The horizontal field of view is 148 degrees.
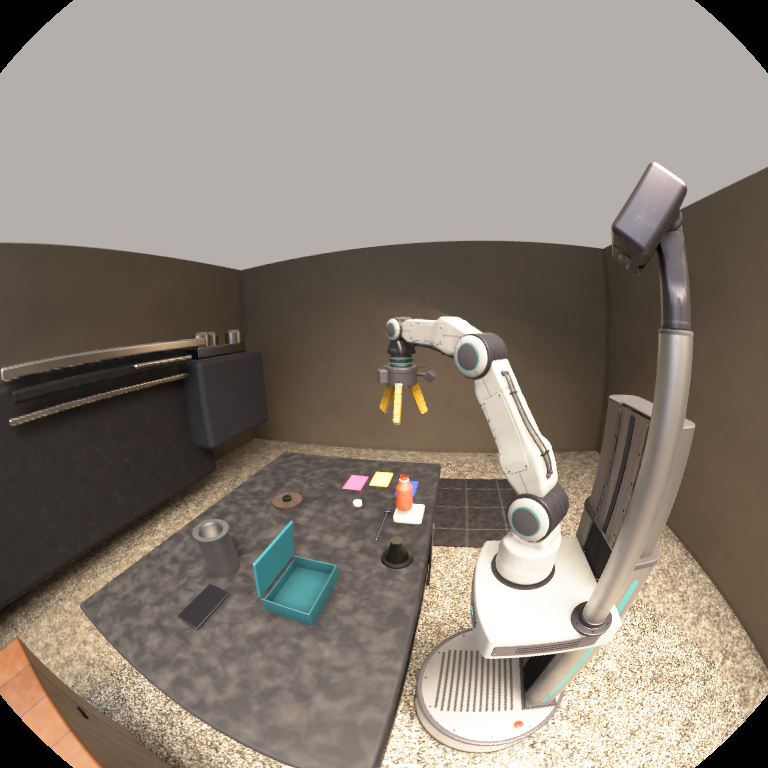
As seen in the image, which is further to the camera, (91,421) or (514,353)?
(514,353)

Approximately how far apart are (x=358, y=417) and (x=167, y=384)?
7.191 ft

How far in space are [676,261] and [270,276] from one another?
3952 millimetres

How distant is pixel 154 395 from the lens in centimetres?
178.9

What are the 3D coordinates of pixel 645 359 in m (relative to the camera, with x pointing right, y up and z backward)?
(2.366, 0.222, -1.957)

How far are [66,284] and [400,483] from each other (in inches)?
111.43

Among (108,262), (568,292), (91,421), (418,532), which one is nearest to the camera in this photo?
(418,532)

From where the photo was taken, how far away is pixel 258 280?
3.543 m

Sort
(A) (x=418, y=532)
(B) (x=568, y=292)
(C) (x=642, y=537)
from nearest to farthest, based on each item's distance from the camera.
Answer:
1. (C) (x=642, y=537)
2. (A) (x=418, y=532)
3. (B) (x=568, y=292)

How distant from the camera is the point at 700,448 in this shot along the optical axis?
1.174m

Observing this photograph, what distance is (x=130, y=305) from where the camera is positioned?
6.535 ft

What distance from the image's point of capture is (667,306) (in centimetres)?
23.8

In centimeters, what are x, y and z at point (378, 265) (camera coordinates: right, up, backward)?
(-6.2, 133.1, -316.6)

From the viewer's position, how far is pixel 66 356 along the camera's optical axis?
39.51 inches

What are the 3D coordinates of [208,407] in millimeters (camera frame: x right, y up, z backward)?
(-1408, -189, -2102)

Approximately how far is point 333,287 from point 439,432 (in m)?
2.090

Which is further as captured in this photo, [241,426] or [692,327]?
[241,426]

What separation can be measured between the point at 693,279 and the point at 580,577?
7.304 feet

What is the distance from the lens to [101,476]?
1266 millimetres

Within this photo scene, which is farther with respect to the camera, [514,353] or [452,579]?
[514,353]

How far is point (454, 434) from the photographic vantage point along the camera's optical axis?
332.3 cm

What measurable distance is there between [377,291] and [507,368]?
287.4 cm

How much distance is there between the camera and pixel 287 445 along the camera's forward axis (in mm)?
3752
